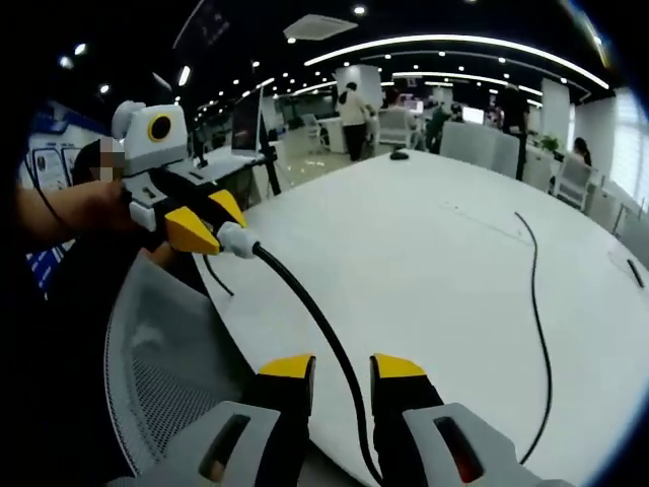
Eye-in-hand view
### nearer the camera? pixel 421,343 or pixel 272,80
Should be pixel 421,343.

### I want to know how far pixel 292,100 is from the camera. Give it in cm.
Approximately 465.2 centimeters.

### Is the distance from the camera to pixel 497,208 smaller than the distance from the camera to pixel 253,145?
Yes.

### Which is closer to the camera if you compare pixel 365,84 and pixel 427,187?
Pixel 427,187 is nearer.

